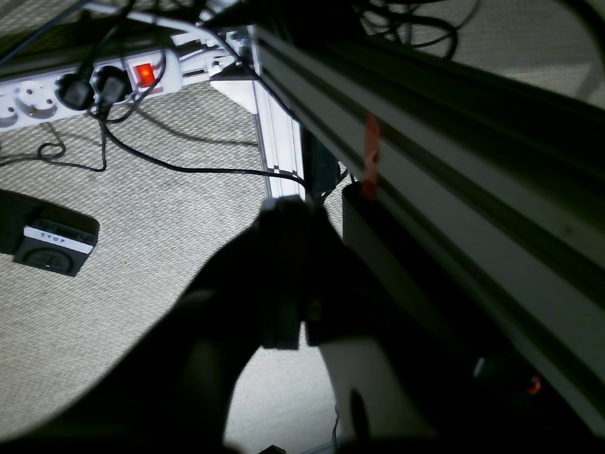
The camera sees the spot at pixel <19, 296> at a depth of 65.2 cm.
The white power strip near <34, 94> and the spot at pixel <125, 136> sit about 13.5 cm from each other.
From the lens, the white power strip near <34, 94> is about 42.1 cm away.
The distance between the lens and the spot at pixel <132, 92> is 45.5 cm.
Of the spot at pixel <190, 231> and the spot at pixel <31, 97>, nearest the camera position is the spot at pixel <31, 97>.
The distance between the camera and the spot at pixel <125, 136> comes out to 54.1 cm.
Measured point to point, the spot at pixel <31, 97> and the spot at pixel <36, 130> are 8.9 cm apart.
